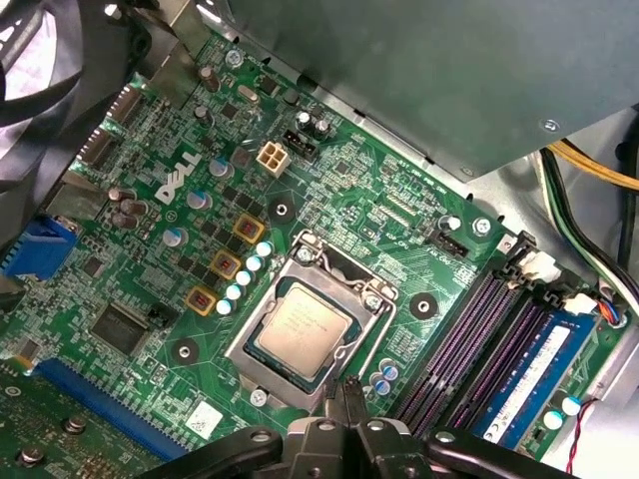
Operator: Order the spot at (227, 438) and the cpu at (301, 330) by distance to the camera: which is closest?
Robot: the spot at (227, 438)
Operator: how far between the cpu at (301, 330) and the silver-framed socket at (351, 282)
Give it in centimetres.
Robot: 3.0 centimetres
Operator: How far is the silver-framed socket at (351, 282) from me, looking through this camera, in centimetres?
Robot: 17.4 centimetres
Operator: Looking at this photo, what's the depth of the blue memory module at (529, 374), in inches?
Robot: 6.1 inches
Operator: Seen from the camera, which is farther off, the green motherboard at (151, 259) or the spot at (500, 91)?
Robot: the green motherboard at (151, 259)
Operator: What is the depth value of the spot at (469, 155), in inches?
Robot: 6.2 inches
